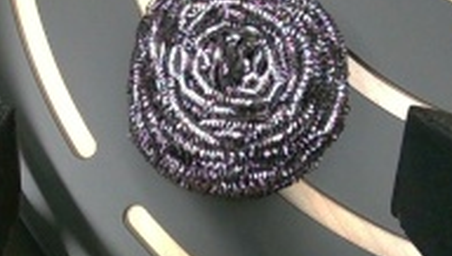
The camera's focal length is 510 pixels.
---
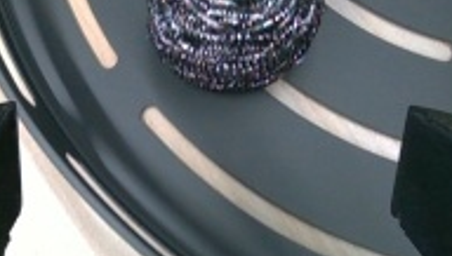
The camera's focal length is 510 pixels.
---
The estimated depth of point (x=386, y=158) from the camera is 189 millimetres.
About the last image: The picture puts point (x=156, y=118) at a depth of 189 millimetres.
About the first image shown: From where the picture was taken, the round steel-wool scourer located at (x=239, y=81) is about 123 millimetres away.
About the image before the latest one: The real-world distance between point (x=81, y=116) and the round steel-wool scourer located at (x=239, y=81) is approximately 63 millimetres.
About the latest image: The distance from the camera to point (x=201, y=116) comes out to 188 millimetres.
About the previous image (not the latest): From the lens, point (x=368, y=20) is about 164 millimetres away.
